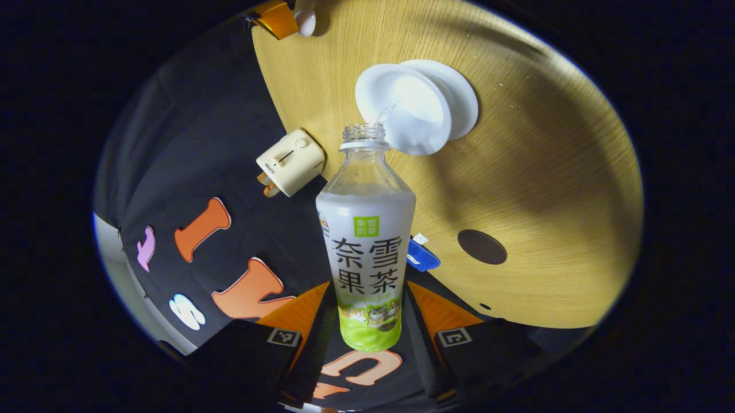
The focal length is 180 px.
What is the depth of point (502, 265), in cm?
28.7
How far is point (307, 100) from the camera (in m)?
0.34
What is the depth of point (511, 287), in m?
0.30
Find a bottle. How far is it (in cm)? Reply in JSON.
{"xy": [366, 199], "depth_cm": 8.5}
